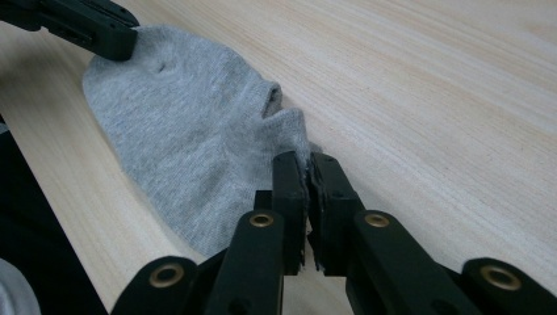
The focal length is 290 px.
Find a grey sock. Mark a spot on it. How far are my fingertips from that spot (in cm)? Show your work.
Where the fingertips would meet: at (300, 173), depth ≈ 11.2 cm
Grey sock: at (196, 124), depth ≈ 14.3 cm
Ahead = object depth − fingertip depth = 14.3 − 11.2 = 3.1 cm
Right of the fingertips ≈ -5.0 cm
Down from the fingertips ≈ -2.3 cm
Distance = √(ahead² + right² + down²) = √(3.1² + (-5.0)² + (-2.3)²) = 6.3 cm
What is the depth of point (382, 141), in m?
0.14
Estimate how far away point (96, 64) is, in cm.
17.1
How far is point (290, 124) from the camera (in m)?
0.11
